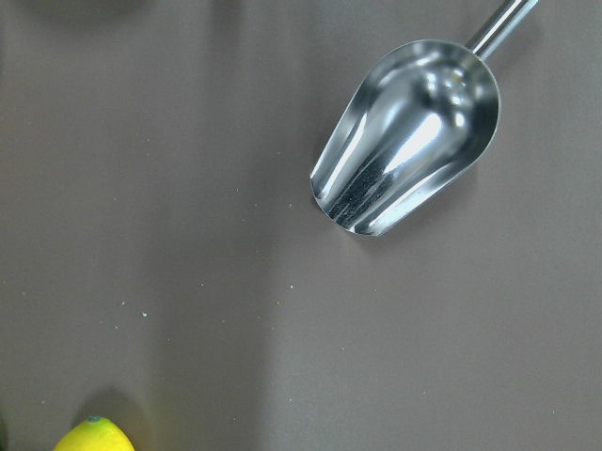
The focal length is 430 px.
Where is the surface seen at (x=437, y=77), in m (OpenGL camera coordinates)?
(0.094, 0.101, -0.300)

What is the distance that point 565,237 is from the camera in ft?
1.070

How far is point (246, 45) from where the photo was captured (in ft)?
1.131

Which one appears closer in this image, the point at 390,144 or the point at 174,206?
the point at 390,144

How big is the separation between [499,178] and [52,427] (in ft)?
1.309

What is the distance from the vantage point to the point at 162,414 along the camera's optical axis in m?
0.338

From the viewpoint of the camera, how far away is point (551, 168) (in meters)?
0.328

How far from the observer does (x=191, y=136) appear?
0.345 metres

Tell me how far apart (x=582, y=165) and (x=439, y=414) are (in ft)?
0.711

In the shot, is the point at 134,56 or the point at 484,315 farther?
the point at 134,56

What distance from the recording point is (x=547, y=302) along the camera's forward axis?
0.325 meters

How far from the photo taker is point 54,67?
1.156 ft

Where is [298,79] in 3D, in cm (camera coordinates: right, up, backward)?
(-0.3, 11.4, -34.2)

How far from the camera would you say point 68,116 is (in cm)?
35.0

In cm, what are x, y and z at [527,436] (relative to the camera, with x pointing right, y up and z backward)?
(16.8, -15.9, -32.3)

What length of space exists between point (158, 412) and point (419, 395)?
0.662ft

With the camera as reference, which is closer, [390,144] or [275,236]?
[390,144]

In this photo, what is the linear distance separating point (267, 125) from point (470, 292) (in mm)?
202

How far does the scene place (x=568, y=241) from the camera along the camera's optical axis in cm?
32.6

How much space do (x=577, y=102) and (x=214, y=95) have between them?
0.914 feet
